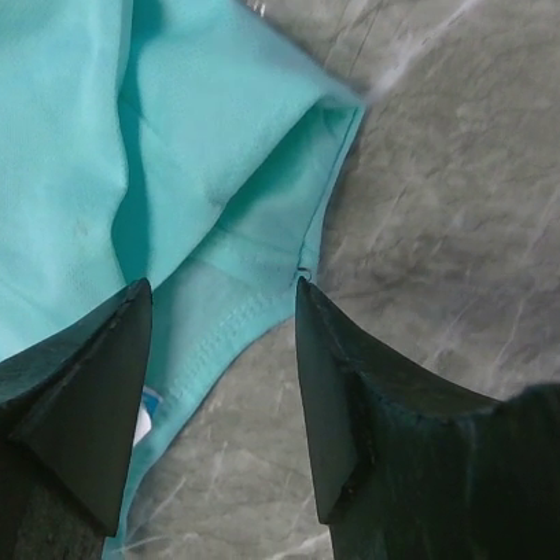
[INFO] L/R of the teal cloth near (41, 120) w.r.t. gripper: left
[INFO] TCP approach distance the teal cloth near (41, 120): 0.064 metres
